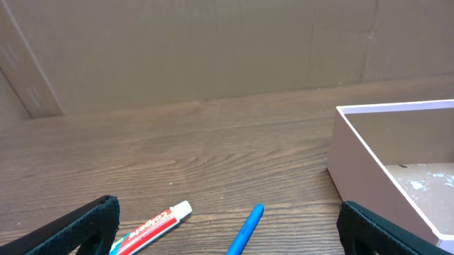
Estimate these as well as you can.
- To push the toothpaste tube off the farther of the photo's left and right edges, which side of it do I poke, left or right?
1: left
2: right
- 1
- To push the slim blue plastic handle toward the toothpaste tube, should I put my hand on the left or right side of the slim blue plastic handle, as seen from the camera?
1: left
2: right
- 2
